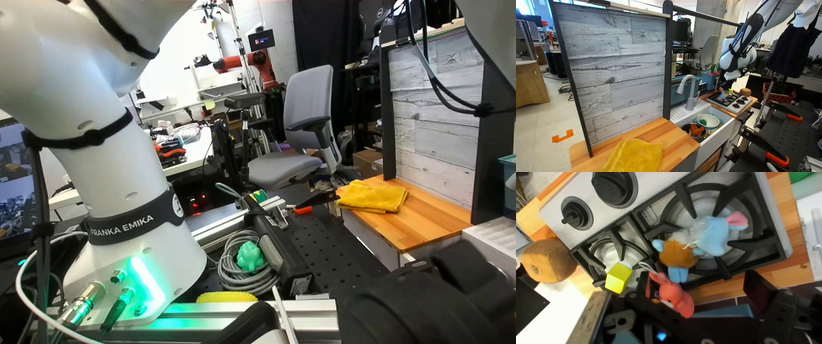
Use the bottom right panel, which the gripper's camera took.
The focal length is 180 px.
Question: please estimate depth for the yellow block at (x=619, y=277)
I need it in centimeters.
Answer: Around 24.7 centimeters

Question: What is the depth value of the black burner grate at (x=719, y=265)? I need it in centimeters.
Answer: Around 21.2 centimeters

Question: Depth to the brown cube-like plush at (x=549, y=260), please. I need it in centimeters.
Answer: Around 26.2 centimeters

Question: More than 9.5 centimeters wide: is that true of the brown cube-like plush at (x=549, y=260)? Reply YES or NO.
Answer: NO

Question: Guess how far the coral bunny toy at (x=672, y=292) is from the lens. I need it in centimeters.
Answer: Around 22.9 centimeters

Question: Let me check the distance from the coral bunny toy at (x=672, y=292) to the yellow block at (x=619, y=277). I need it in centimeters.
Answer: Around 7.9 centimeters

